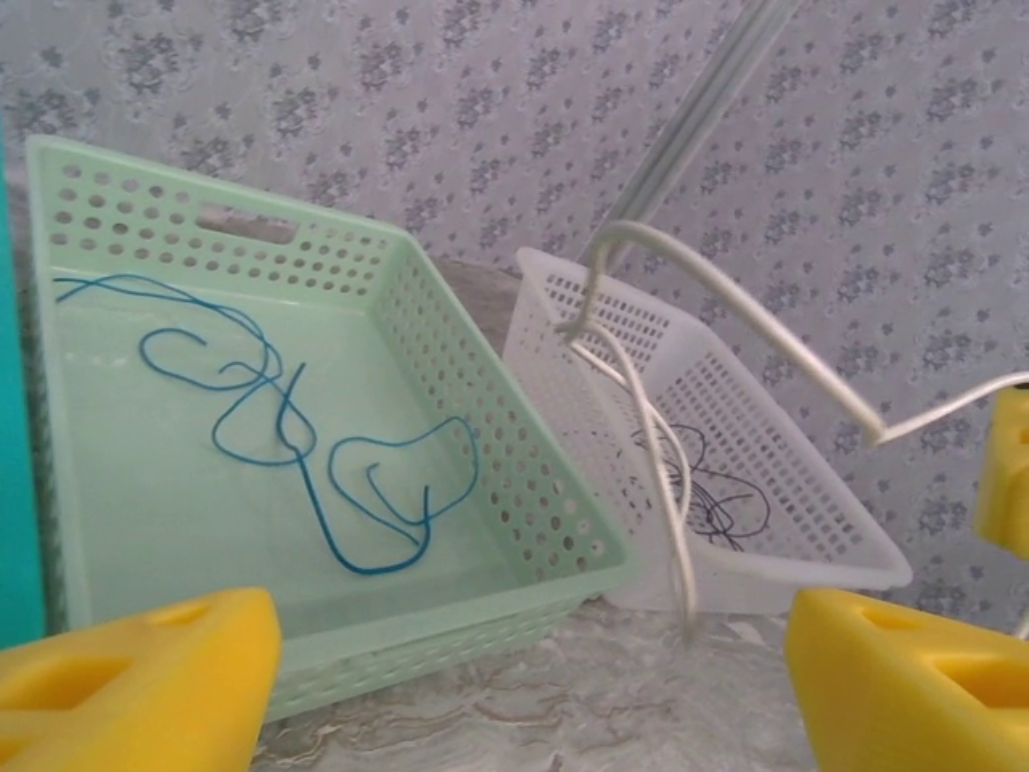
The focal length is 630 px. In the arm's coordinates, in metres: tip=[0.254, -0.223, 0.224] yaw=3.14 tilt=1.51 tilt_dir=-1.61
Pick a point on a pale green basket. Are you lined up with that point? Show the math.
Pale green basket: at (155, 521)
Spot straight below the gripper: below the picture
Offset right in the picture ≈ -0.091 m
Offset up in the picture ≈ 0.163 m
Picture right, in the arm's axes = (cos(yaw), sin(yaw)) = (cos(3.14), sin(3.14)) = (-1.000, 0.002)
Picture up, in the arm's axes = (-sin(yaw), cos(yaw)) = (-0.002, -1.000)
Move = offset right × picture right + offset up × picture up = -0.091 × (-1.000, 0.002) + 0.163 × (-0.002, -1.000) = (0.091, -0.163) m
New position = tip + move = (0.254, -0.223) + (0.091, -0.163) = (0.345, -0.386) m
Distance to move = √(0.091² + (-0.163)²) = 0.187 m
Lined up (within 0.02 m)? 0.187 ≥ 0.02, so no
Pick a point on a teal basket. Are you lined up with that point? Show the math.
Teal basket: at (16, 523)
Spot straight below the gripper: below the picture
Offset right in the picture ≈ -0.100 m
Offset up in the picture ≈ 0.061 m
Picture right, in the arm's axes = (cos(yaw), sin(yaw)) = (cos(3.14), sin(3.14)) = (-1.000, 0.002)
Picture up, in the arm's axes = (-sin(yaw), cos(yaw)) = (-0.002, -1.000)
Move = offset right × picture right + offset up × picture up = -0.100 × (-1.000, 0.002) + 0.061 × (-0.002, -1.000) = (0.100, -0.061) m
New position = tip + move = (0.254, -0.223) + (0.100, -0.061) = (0.354, -0.284) m
Distance to move = √(0.100² + (-0.061)²) = 0.117 m
Lined up (within 0.02 m)? 0.117 ≥ 0.02, so no
